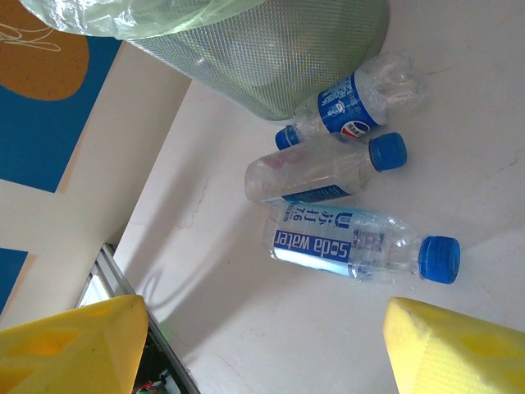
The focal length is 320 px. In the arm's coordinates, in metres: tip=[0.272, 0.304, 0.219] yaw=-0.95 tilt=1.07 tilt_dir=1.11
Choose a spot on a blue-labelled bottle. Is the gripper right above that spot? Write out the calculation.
Blue-labelled bottle: pixel (353, 107)
Going straight down, the gripper lands at: (446, 329)
Error right in the picture ≈ -0.025 m
Error up in the picture ≈ 0.183 m
Picture right, in the arm's axes = (cos(yaw), sin(yaw)) = (cos(-0.95), sin(-0.95)) = (0.582, -0.813)
Picture up, in the arm's axes = (-sin(yaw), cos(yaw)) = (0.813, 0.582)
Move = error right × picture right + error up × picture up = -0.025 × (0.582, -0.813) + 0.183 × (0.813, 0.582) = (0.134, 0.127) m
Target = tip + move = (0.272, 0.304) + (0.134, 0.127) = (0.406, 0.431) m
Distance to move = √(0.134² + 0.127²) = 0.185 m
Lined up (within 0.02 m)? 0.185 ≥ 0.02, so no
